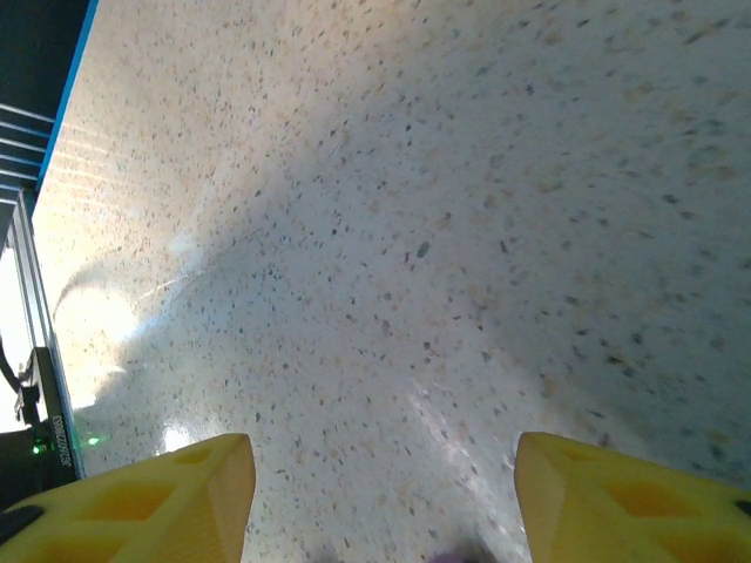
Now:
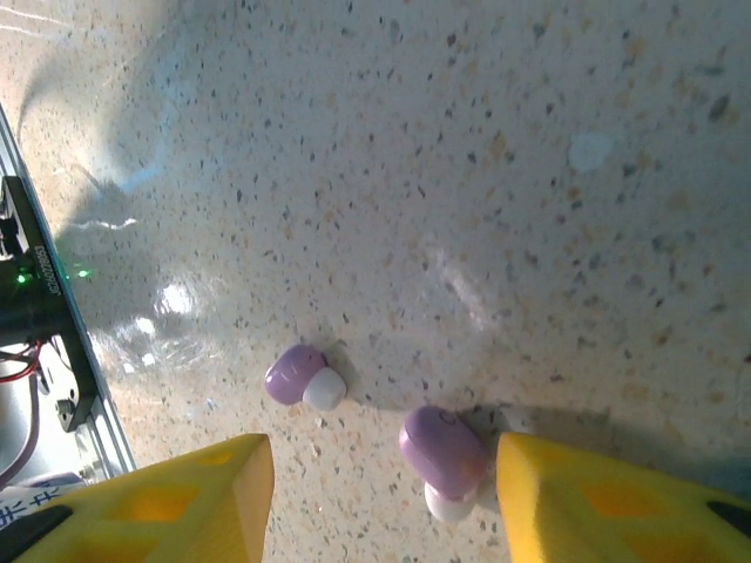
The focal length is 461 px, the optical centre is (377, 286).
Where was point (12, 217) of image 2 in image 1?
[35, 385]
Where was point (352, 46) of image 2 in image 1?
[355, 329]
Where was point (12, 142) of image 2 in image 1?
[46, 314]
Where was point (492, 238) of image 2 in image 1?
[462, 501]
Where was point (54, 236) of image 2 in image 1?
[74, 408]
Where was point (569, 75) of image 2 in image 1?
[508, 394]
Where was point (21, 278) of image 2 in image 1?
[36, 449]
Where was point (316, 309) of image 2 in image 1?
[321, 530]
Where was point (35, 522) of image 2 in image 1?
on the gripper
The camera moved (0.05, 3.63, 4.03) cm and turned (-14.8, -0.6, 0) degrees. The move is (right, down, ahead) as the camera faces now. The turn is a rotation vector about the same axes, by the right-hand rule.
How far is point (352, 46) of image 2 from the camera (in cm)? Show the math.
In image 1: (355, 329)
Lens distortion: small
Corrected for the turn = (355, 329) rotated by (14.8, 0.6, 0) degrees = (360, 209)
Shift in y = 209 - 46 = 163 px
Pixels from centre = 209 - 286 = -77 px
Depth = (focal length × move down - pixels from centre × move ahead) / shift = (461 × 3.63 - (-77) × 4.03) / 163 = (1673.43 - (-310.31)) / 163 = 1983.74 / 163 = 12.2 cm
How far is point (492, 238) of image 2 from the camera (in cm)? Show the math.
In image 1: (462, 501)
Lens distortion: small
Corrected for the turn = (462, 501) rotated by (14.8, 0.6, 0) degrees = (460, 369)
Shift in y = 369 - 238 = 131 px
Pixels from centre = 369 - 286 = 83 px
Depth = (focal length × move down - pixels from centre × move ahead) / shift = (461 × 3.63 - 83 × 4.03) / 131 = (1673.43 - 334.49) / 131 = 1338.94 / 131 = 10.2 cm
